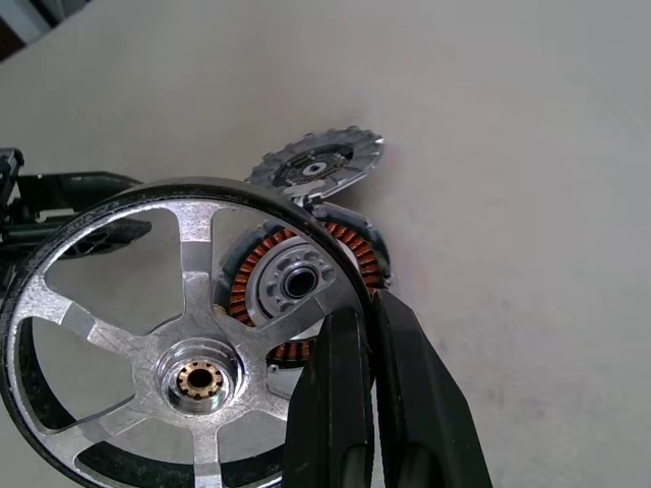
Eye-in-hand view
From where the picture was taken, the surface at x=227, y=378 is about 3.6 inches away.
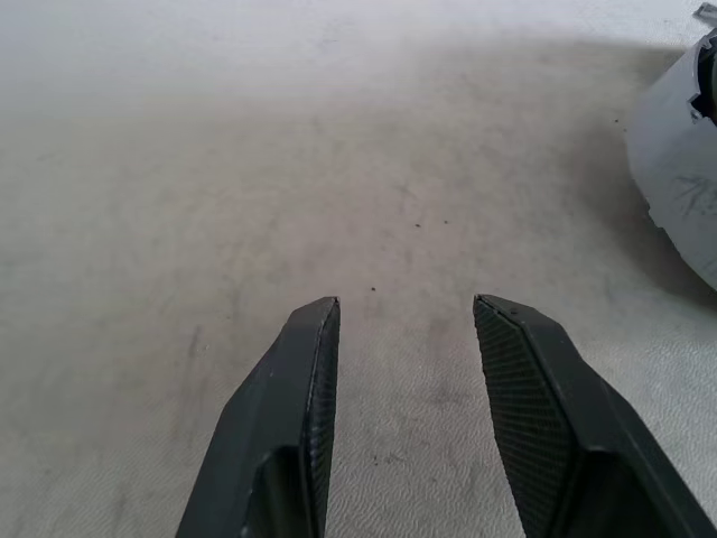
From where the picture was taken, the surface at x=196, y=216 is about 5.0 inches away.
